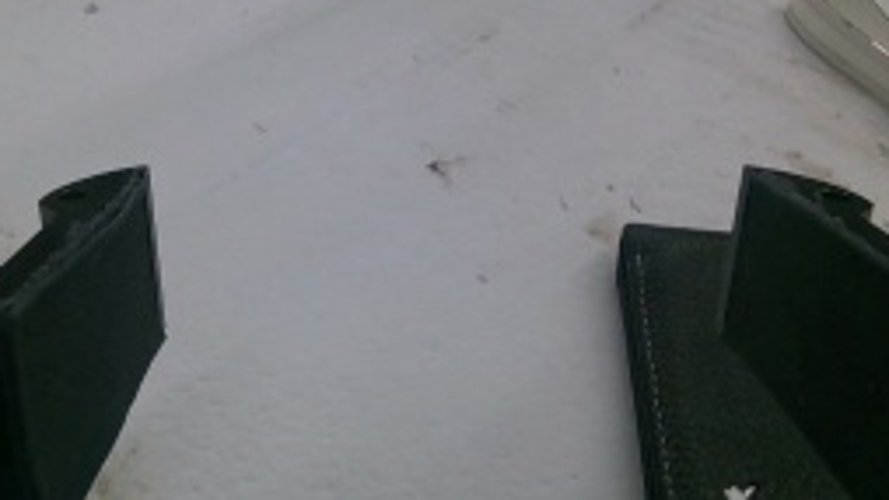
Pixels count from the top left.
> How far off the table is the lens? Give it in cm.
15.4
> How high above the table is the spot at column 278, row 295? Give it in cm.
0.0
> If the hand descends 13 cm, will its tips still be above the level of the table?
No
